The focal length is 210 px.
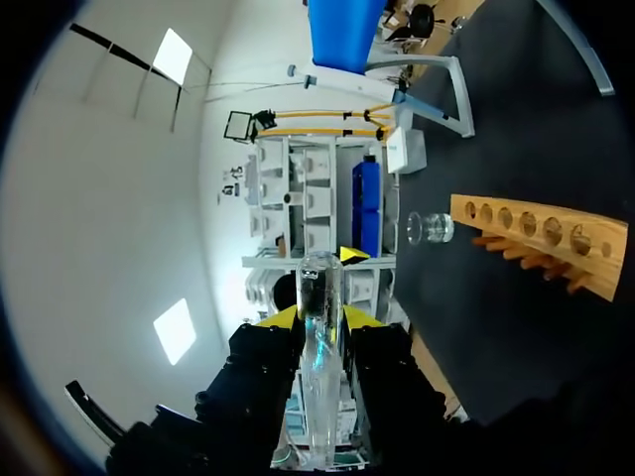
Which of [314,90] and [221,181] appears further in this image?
[221,181]

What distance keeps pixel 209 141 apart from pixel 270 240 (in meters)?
1.522

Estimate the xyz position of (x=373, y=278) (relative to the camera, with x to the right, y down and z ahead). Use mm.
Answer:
(496, 444, 1929)

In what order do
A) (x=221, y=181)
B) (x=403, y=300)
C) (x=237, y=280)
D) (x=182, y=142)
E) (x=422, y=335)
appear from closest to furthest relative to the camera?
(x=422, y=335) < (x=403, y=300) < (x=182, y=142) < (x=221, y=181) < (x=237, y=280)

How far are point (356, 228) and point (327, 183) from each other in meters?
0.621

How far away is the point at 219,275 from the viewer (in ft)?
8.321

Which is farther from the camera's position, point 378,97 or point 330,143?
point 330,143

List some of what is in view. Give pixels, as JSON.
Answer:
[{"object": "tube", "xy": [319, 337]}, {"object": "glass beaker", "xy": [429, 227]}, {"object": "rack", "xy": [540, 233]}]

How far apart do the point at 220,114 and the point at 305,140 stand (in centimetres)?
126.7

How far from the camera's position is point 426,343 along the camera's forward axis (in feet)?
1.411

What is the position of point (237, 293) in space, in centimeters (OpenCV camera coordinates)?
(-112.8, 82.4, 257.2)

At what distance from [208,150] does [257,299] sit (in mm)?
1925

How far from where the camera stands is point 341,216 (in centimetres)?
235.9

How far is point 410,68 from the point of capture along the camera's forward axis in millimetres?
1699

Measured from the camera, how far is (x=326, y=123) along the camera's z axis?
2.123 m

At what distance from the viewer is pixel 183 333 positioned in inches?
70.06

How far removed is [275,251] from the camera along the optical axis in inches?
90.13

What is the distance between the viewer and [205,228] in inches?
95.71
